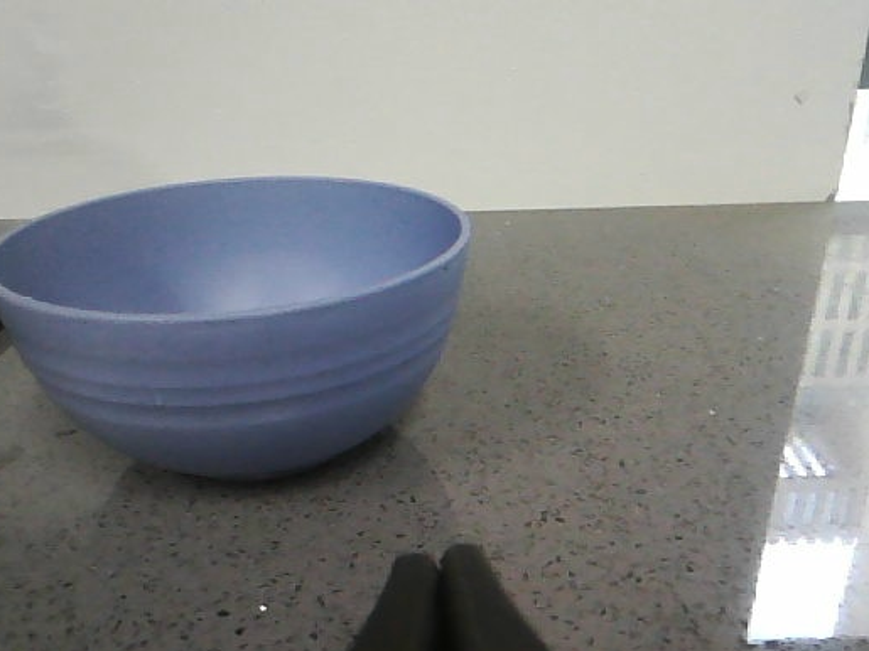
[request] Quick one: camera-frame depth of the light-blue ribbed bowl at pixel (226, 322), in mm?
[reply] Approximately 201 mm
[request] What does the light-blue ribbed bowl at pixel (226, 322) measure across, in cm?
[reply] Approximately 12 cm
